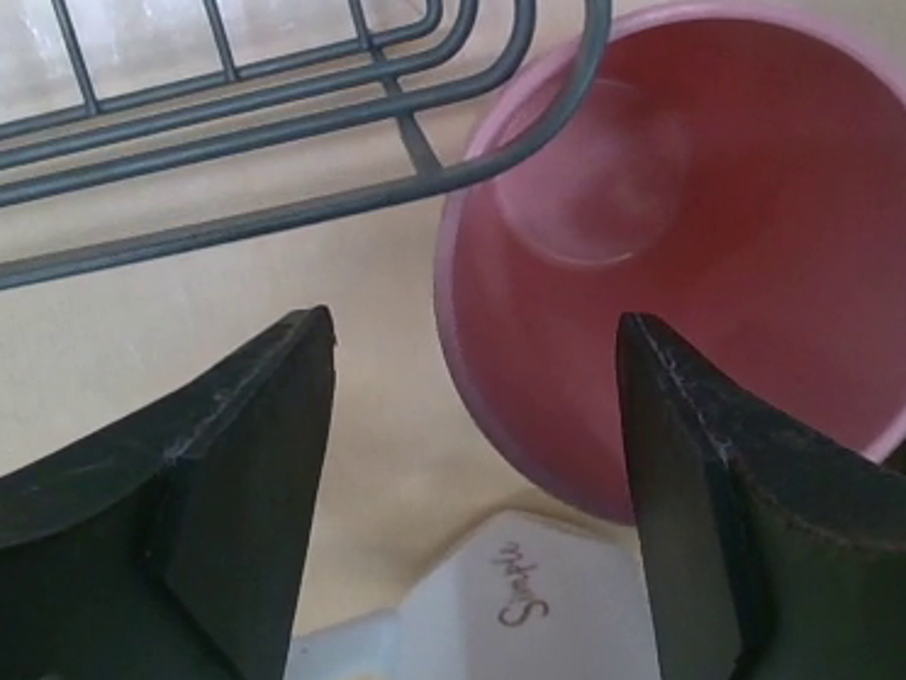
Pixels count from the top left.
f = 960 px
Moving forward 2.6 cm along where it's aimed, does the hand stay short of the pink ceramic cup at column 724, row 240?
Yes.

Which side would I find the pink ceramic cup at column 724, row 240 on relative to my fingers, left or right?
Right.

